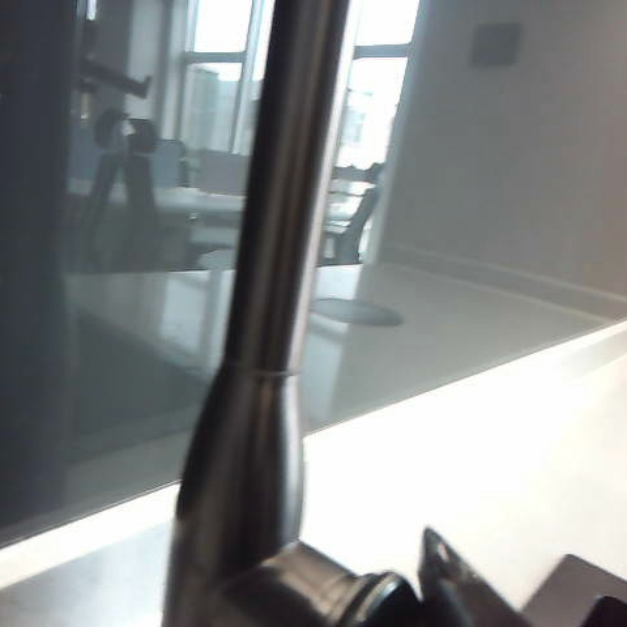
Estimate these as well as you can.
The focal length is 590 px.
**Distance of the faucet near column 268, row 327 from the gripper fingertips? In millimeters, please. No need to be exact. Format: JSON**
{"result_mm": 86}

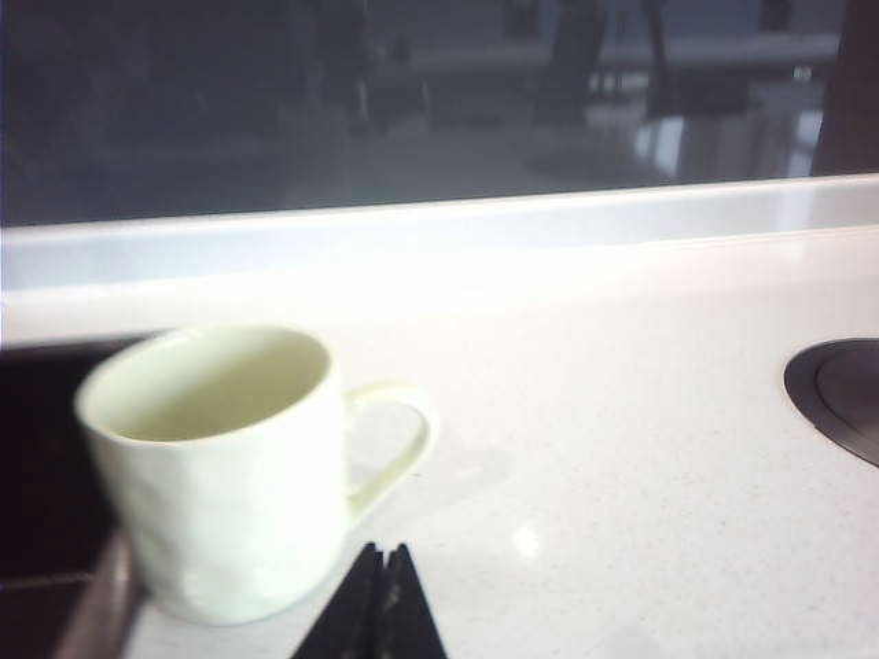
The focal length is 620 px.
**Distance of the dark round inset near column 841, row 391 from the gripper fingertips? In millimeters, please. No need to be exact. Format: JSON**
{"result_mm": 375}

